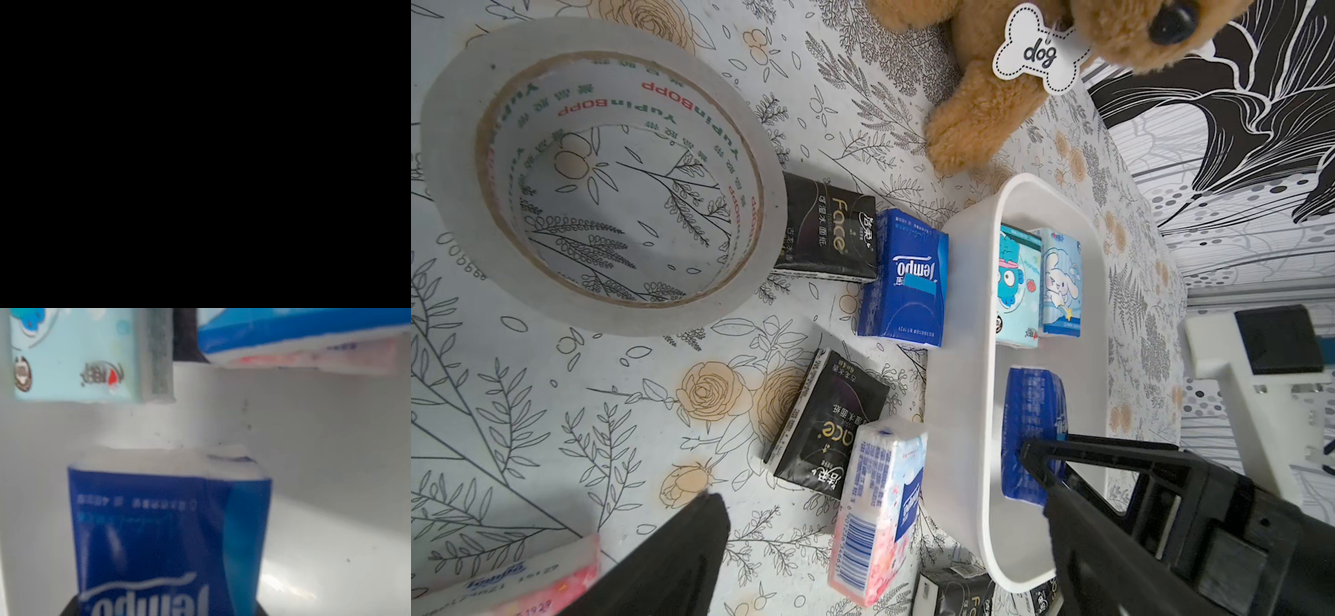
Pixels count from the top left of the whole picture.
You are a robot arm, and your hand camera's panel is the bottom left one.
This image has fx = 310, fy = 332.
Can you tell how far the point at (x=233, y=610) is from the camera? 74 millimeters
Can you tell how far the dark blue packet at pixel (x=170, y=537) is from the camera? 70 millimeters
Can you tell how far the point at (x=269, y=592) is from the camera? 149 millimeters
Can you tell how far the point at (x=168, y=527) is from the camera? 70 millimeters
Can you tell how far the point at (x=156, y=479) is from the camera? 68 millimeters
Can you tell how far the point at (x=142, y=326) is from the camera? 79 millimeters
